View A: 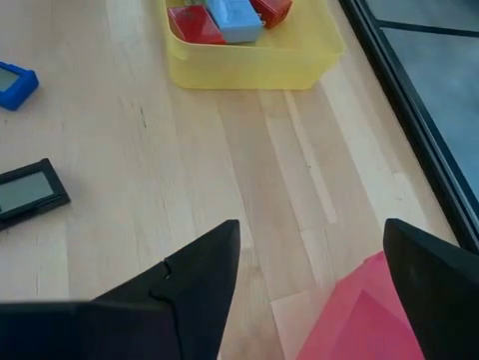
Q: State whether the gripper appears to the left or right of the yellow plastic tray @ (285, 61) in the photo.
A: right
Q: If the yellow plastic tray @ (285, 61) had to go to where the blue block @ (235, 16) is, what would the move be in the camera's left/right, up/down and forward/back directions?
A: 2.3 inches left, 2.5 inches up, 1.3 inches forward
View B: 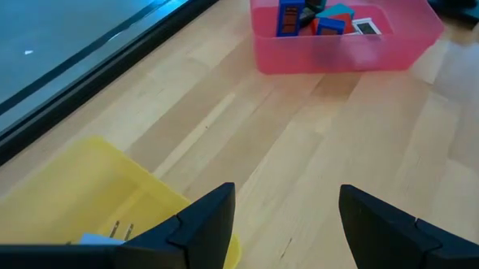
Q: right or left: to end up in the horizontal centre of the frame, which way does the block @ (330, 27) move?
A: left
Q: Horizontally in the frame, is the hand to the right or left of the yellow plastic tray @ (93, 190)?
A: right
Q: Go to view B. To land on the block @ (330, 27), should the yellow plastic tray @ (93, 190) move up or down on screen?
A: up
